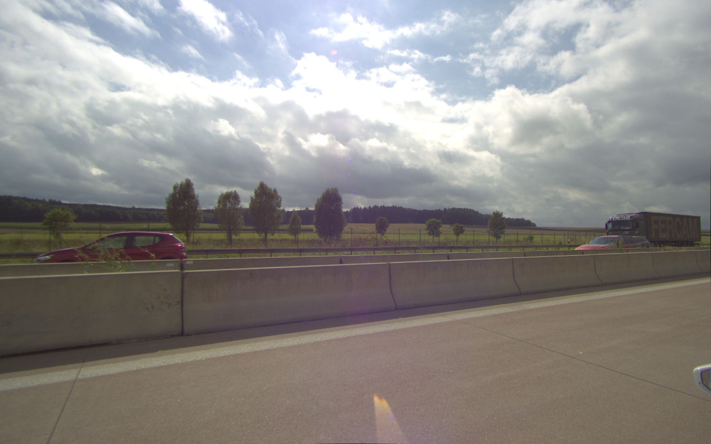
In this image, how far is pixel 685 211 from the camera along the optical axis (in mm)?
42281

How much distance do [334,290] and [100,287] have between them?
3265mm

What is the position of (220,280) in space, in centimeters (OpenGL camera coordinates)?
(-199, -78, -528)

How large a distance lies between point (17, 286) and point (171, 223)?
6615 centimetres

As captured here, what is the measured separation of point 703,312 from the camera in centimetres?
663

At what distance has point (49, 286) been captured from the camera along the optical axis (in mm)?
4311

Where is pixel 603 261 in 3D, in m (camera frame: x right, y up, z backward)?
(7.17, -1.04, -10.65)

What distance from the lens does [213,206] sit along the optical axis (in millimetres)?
67401

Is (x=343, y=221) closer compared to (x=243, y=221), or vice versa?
(x=243, y=221)

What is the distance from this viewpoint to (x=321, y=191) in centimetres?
7885

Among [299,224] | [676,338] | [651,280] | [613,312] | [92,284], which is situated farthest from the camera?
[299,224]

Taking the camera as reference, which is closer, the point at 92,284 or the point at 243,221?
the point at 92,284

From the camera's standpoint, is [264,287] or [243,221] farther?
[243,221]

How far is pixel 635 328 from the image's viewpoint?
5.57 m

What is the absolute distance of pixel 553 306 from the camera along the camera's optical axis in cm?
703

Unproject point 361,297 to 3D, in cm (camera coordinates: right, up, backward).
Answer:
(7, -123, -636)

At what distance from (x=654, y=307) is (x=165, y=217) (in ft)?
224

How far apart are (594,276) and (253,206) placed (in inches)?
2587

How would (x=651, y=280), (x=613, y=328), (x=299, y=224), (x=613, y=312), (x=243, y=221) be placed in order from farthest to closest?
(x=299, y=224) → (x=243, y=221) → (x=651, y=280) → (x=613, y=312) → (x=613, y=328)

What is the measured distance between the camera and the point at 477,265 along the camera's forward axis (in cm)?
804

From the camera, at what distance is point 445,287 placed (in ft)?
24.3

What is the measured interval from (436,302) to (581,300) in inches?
123

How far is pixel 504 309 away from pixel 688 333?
99.8 inches
